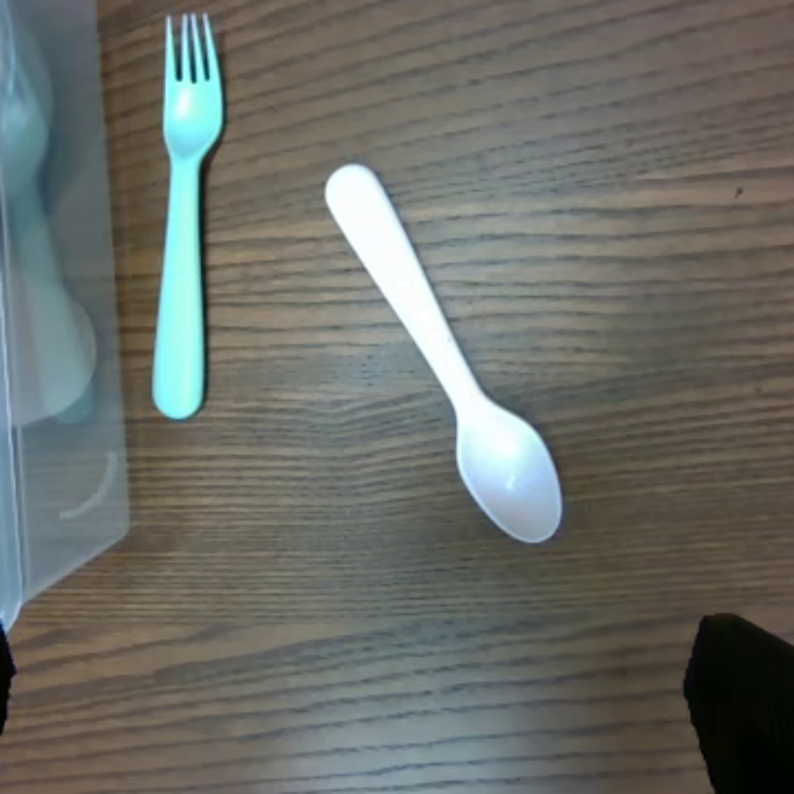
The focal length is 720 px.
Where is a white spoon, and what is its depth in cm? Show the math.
Pixel: (503, 455)
Endpoints: (355, 166), (541, 539)
Apparent span = sqrt((541 - 355)^2 + (539 - 166)^2) = 417 px
True span ≈ 15.8 cm
Distance = focal length * true span / apparent span = 720 * 15.8 / 417 = 27.3 cm
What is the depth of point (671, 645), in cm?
26.6
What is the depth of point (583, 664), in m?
0.27
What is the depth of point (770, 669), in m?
0.08
